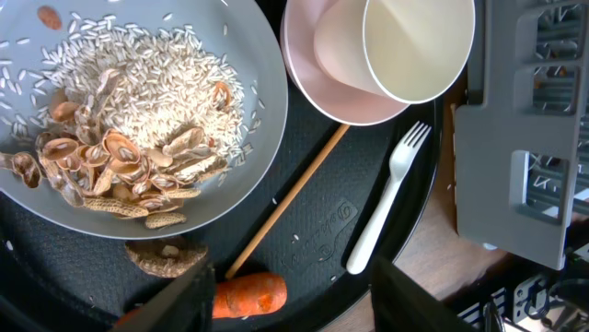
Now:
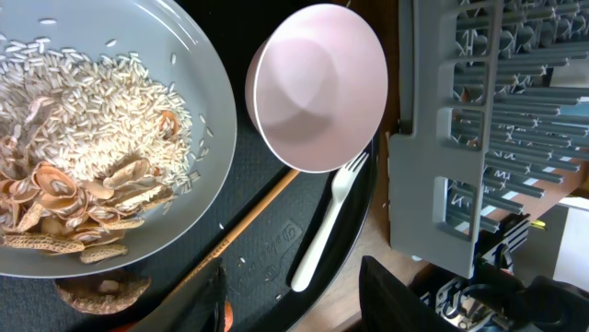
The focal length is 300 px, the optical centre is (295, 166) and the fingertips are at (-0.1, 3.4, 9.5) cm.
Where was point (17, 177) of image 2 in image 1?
[92, 143]
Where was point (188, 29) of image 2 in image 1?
out of view
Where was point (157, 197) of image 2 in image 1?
[212, 168]
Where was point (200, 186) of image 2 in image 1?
[252, 159]
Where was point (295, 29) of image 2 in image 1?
out of view
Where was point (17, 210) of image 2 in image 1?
[93, 174]
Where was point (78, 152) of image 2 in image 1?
[140, 120]
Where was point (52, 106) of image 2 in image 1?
[118, 77]
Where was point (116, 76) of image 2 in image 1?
[172, 47]
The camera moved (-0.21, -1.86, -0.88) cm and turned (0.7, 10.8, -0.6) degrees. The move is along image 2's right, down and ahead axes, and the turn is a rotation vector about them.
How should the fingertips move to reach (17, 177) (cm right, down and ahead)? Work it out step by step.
In image 1: (92, 143)
Lens distortion: small
Without the rotation = (92, 143) rotated by (-0.7, -10.8, 0.6) degrees = (-3, 140)
Shift in y = 140 - 177 = -37 px
Pixels from centre = 140 - 166 = -26 px
Depth = (focal length × move down - pixels from centre × move ahead) / shift = (300 × (-1.86) - (-26) × (-0.88)) / (-37) = (-558 - 22.88) / (-37) = -580.88 / (-37) = 15.7 cm
Right of the camera ≈ -14.7 cm
Down from the camera ≈ 0.6 cm
From the fingertips = (right, down, depth) - fingertips = (-14.7, 0.6, 15.7) - (-0.1, 3.4, 9.5) = (-14.6, -2.8, 6.2) cm
Would the fingertips close on that exact spot? no
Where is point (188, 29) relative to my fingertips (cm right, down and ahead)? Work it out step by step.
In image 1: out of view, so can't triangulate
Depth ≈ 19.1 cm
Right of the camera = (x - centre x) × depth / focal length = (188 - 295) × 19.1 / 300 = -6.8 cm
Down from the camera = (y - centre y) × depth / focal length = (29 - 166) × 19.1 / 300 = -8.7 cm
From the fingertips = (right, down, depth) - fingertips = (-6.8, -8.7, 19.1) - (-0.1, 3.4, 9.5) = (-6.7, -12.1, 9.6) cm
Would the fingertips close on that exact spot? no
